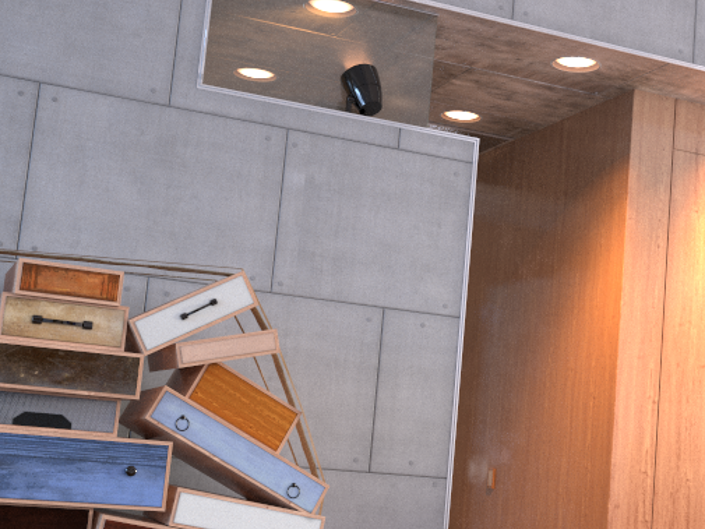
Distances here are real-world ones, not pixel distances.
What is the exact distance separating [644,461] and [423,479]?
1.51 metres

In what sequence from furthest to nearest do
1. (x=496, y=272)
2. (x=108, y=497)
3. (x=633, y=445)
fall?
(x=496, y=272)
(x=633, y=445)
(x=108, y=497)

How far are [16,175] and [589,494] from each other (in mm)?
3269

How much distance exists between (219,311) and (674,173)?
3.16m

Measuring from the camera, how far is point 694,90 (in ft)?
20.8

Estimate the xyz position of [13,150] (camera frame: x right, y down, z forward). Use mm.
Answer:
(-1290, -437, 4827)

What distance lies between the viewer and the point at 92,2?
499cm

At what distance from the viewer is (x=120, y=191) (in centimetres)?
495

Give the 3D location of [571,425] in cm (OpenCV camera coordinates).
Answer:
(117, 86, 655)

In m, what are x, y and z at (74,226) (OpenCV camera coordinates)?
(-1.07, -0.15, 4.87)

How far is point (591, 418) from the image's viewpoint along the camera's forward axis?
637 centimetres

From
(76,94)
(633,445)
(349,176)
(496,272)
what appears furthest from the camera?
(496,272)

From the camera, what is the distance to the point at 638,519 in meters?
6.15

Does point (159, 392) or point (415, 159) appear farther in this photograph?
point (415, 159)

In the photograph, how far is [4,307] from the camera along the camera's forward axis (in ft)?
13.2

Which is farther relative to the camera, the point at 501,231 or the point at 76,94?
the point at 501,231

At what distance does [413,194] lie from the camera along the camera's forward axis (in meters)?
5.38

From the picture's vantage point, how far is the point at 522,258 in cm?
736

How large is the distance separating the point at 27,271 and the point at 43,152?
963 millimetres

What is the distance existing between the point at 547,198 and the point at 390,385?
2.33 meters

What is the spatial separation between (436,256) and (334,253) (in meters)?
0.47

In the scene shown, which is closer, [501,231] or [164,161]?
[164,161]

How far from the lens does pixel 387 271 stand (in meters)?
5.30
